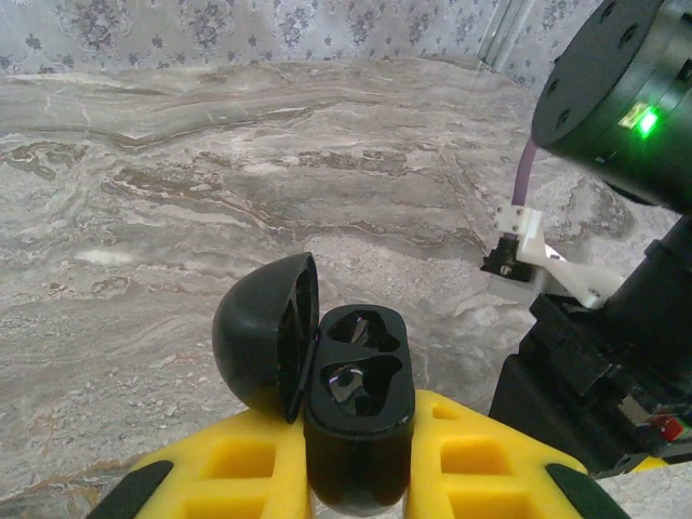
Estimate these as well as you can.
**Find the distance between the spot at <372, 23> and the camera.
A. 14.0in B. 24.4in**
B. 24.4in

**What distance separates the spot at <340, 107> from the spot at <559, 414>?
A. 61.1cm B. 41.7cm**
B. 41.7cm

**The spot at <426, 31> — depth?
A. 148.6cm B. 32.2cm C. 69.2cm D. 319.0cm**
C. 69.2cm

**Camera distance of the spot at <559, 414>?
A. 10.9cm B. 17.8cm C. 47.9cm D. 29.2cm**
B. 17.8cm

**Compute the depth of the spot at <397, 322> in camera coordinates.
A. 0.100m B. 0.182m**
A. 0.100m

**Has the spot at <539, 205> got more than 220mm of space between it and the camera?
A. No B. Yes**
B. Yes

